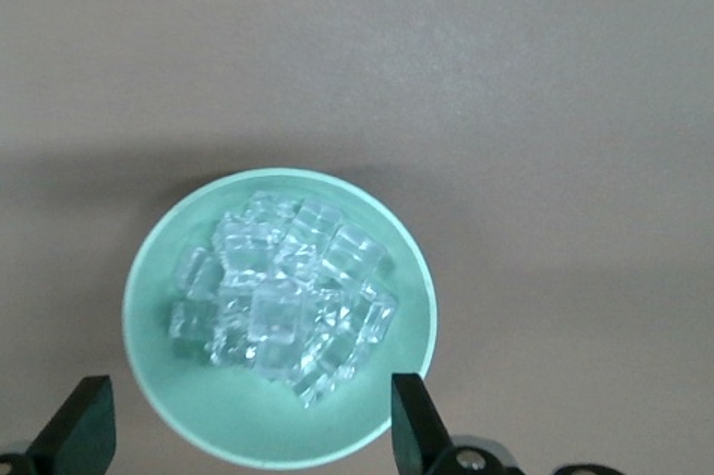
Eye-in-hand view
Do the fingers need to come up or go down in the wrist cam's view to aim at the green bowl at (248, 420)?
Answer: down
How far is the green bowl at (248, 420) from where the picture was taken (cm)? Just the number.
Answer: 27.8
